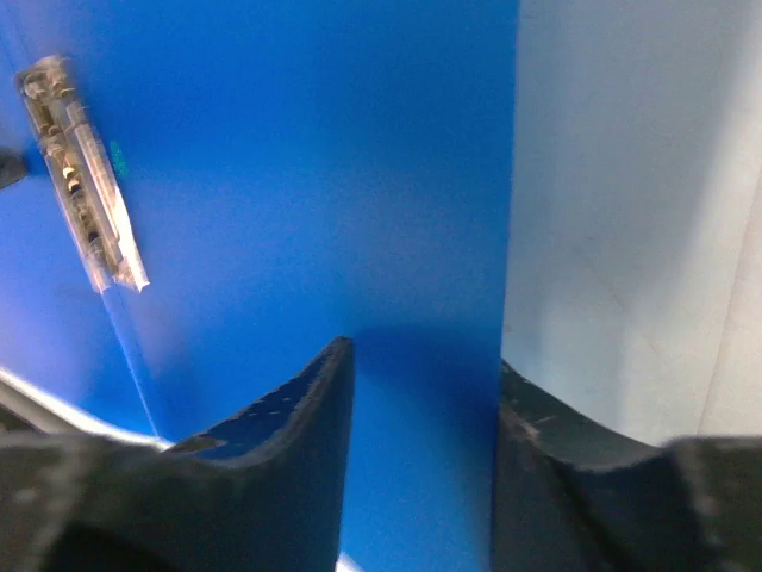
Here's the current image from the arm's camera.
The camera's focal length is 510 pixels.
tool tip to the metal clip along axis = 4 inches
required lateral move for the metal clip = left
